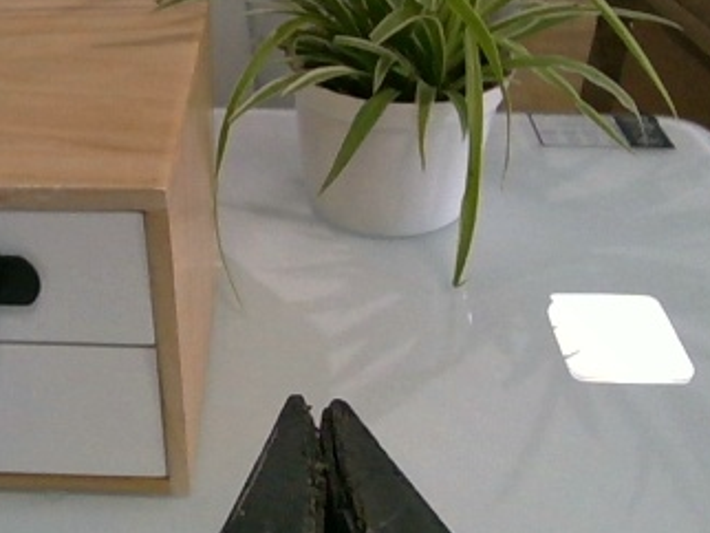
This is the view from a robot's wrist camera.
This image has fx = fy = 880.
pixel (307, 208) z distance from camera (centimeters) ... 78.6
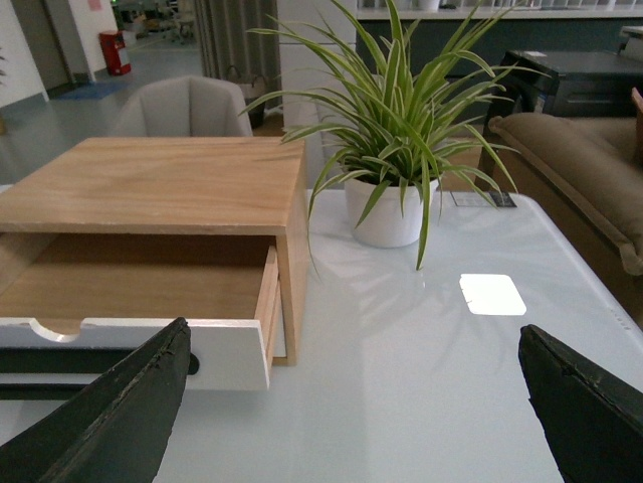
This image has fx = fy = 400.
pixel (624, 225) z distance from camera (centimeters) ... 97.7
